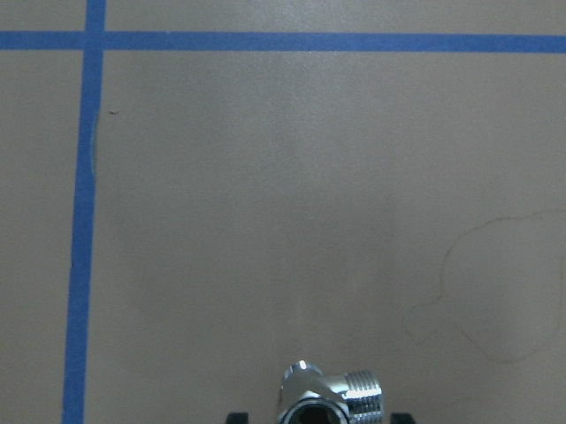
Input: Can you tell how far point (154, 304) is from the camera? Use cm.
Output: 19.5 cm
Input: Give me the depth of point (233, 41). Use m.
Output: 0.212 m
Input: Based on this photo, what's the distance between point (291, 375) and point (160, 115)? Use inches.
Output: 5.6 in
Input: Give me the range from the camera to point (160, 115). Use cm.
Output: 20.6 cm
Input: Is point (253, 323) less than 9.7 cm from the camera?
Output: nope
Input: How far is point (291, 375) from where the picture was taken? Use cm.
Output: 18.7 cm
